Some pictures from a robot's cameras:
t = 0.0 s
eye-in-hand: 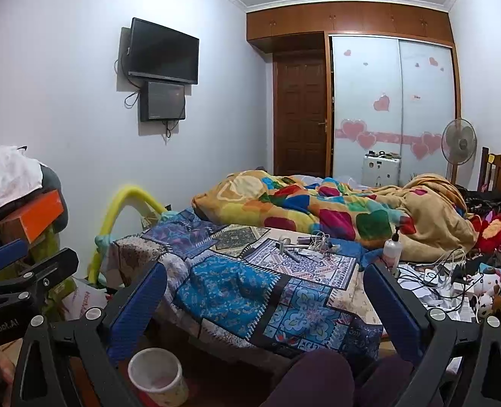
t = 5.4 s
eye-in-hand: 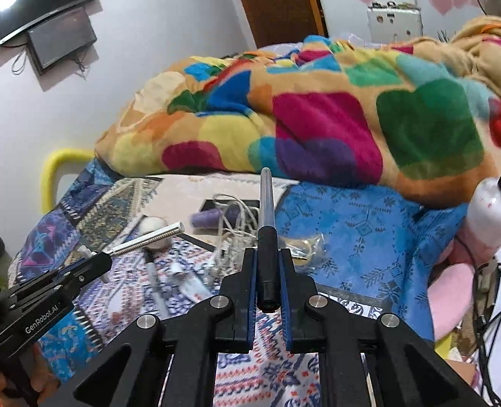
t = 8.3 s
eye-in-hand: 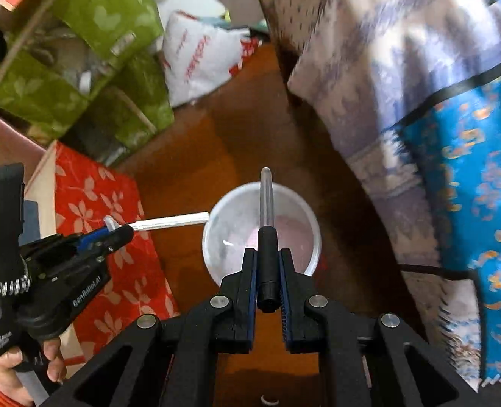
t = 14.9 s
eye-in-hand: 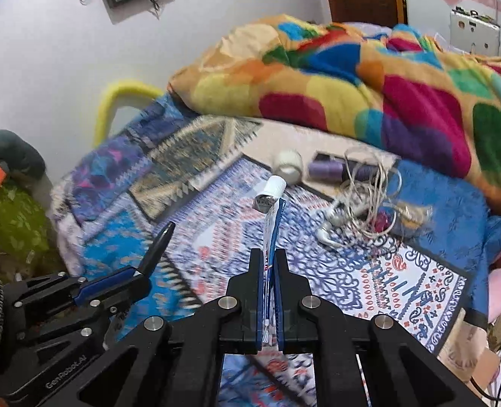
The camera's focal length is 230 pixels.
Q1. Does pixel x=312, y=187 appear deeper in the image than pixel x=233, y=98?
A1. Nope

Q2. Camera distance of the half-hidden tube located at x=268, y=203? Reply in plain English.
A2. From the lens, the half-hidden tube located at x=268, y=203 is about 0.15 metres away.

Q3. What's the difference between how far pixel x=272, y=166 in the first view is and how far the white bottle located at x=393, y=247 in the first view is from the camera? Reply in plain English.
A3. The distance from the camera to pixel x=272, y=166 in the first view minus the distance to the white bottle located at x=393, y=247 in the first view comes out to 2.81 metres.

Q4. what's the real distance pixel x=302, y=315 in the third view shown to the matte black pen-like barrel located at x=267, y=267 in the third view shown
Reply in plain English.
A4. Straight-line distance, pixel x=302, y=315 in the third view shown to the matte black pen-like barrel located at x=267, y=267 in the third view shown: 0.04 metres.

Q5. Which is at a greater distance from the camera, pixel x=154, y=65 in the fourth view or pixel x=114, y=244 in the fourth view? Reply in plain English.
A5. As for pixel x=154, y=65 in the fourth view and pixel x=114, y=244 in the fourth view, the farther away is pixel x=154, y=65 in the fourth view.

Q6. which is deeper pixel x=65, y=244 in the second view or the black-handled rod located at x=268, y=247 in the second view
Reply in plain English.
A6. Looking at pixel x=65, y=244 in the second view and the black-handled rod located at x=268, y=247 in the second view, the one further back is pixel x=65, y=244 in the second view.

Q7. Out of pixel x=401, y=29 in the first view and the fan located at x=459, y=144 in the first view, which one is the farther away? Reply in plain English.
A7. Looking at pixel x=401, y=29 in the first view and the fan located at x=459, y=144 in the first view, the one further back is pixel x=401, y=29 in the first view.

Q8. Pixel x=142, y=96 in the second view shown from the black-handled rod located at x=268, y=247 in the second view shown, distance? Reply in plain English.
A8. As the crow flies, pixel x=142, y=96 in the second view shown to the black-handled rod located at x=268, y=247 in the second view shown is 0.70 metres.

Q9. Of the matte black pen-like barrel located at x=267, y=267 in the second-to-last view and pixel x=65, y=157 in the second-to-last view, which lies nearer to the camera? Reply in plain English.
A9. In the comparison between the matte black pen-like barrel located at x=267, y=267 in the second-to-last view and pixel x=65, y=157 in the second-to-last view, the closer to the camera is the matte black pen-like barrel located at x=267, y=267 in the second-to-last view.

